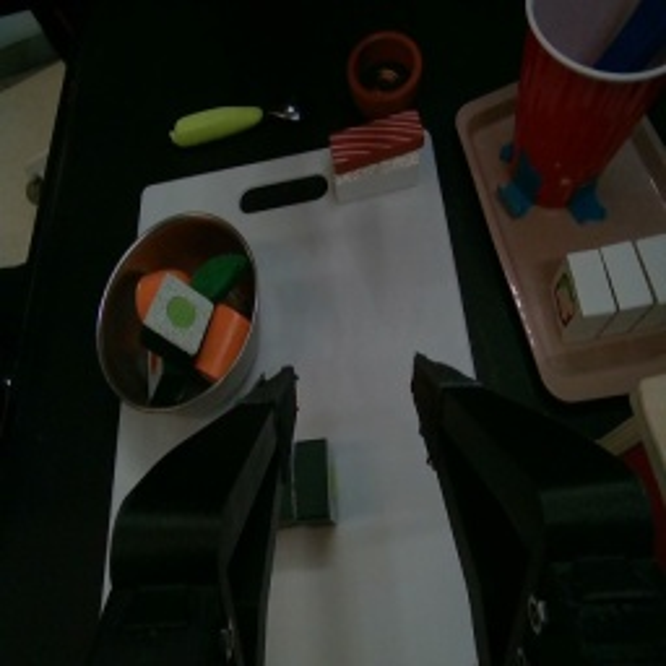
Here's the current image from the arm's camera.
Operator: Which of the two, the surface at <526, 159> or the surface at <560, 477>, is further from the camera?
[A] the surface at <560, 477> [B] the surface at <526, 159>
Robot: B
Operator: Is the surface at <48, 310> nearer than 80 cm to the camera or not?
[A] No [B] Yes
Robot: B
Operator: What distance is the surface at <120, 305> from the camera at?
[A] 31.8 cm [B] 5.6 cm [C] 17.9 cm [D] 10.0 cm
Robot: A
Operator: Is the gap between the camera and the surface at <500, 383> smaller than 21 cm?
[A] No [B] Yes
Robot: A
